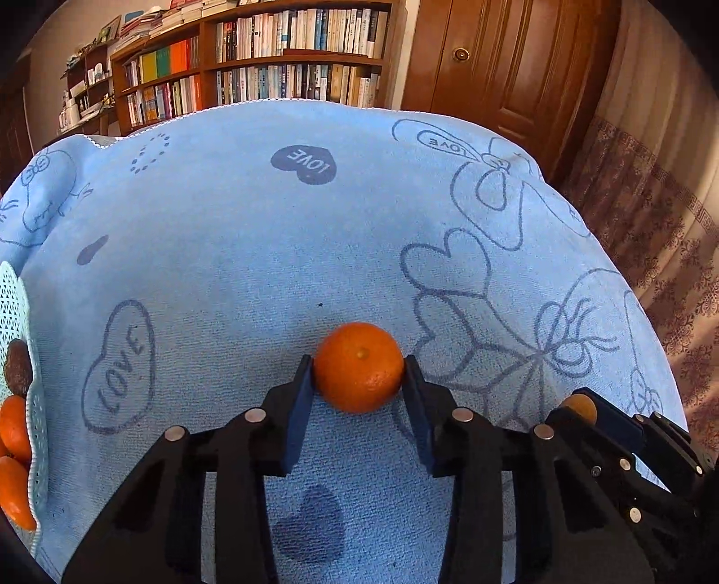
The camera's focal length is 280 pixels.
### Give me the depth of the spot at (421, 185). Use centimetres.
Maybe 24.0 cm.

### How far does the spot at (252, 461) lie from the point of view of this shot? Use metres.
That's 0.060 m.

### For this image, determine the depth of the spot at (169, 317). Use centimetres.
I'd say 13.0 cm.

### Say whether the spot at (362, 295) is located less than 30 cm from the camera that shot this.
yes

